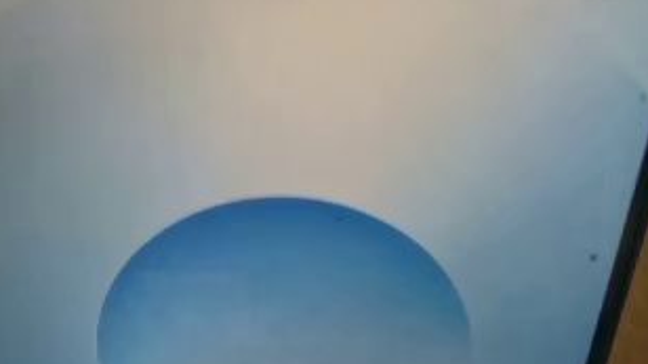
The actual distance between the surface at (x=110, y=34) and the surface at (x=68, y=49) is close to 0.004 metres.
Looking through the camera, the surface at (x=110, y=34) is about 0.061 metres away.
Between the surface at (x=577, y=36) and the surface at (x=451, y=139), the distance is 0.014 metres.
